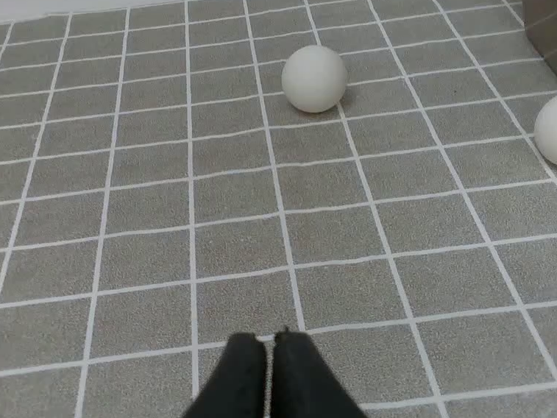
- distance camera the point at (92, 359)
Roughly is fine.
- Looking through the camera, the point at (92, 359) is about 277 millimetres away.
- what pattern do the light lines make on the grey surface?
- a grid of rectangles
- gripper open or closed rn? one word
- closed
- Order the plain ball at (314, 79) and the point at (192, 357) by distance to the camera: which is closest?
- Between the plain ball at (314, 79) and the point at (192, 357), the one more in the foreground is the point at (192, 357).
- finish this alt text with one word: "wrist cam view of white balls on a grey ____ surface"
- tiled
